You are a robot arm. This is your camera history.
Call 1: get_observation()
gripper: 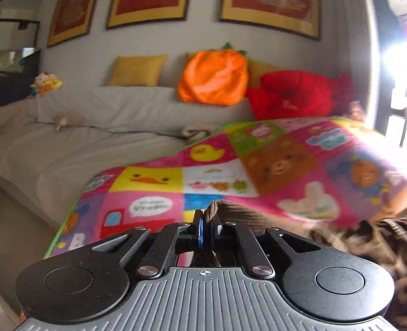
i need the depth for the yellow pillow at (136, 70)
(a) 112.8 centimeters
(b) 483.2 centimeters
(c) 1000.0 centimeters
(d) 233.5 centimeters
a
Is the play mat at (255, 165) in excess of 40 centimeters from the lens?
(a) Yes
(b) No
a
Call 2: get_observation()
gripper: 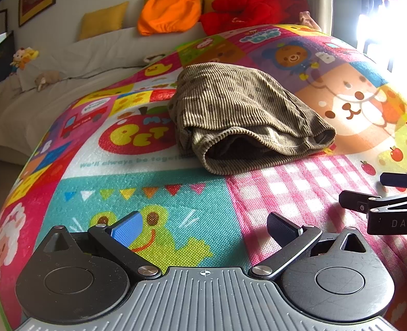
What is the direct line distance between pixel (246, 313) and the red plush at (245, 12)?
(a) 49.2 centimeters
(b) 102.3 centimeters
b
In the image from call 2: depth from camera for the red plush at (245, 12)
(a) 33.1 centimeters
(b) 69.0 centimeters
b
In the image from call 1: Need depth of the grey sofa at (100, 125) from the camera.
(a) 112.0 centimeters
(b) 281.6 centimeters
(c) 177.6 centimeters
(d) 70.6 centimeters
a
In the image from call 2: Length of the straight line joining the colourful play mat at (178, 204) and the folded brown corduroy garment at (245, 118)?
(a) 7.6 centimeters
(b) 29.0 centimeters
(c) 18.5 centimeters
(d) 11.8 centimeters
d
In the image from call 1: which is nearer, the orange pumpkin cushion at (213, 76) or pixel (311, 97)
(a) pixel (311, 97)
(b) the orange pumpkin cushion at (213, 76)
a
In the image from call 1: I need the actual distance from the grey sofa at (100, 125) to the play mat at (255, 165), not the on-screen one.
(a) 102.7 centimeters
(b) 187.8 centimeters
a
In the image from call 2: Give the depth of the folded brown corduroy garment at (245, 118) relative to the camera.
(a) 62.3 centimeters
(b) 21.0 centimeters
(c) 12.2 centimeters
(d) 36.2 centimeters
b
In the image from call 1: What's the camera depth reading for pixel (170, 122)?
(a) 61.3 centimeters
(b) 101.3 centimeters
b
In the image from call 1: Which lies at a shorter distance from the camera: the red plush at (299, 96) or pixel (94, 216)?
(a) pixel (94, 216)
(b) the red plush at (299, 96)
a
